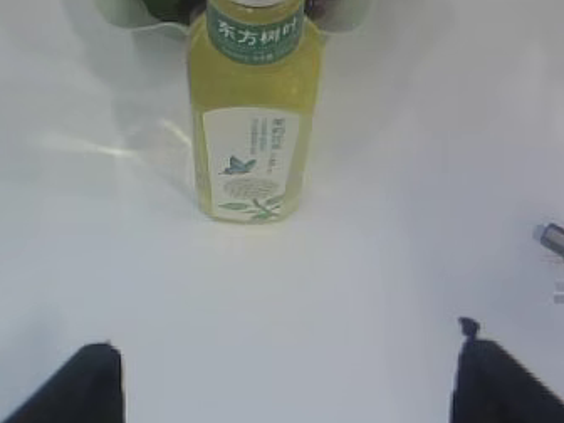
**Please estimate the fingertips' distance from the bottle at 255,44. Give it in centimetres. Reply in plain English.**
Approximately 23.2 cm.

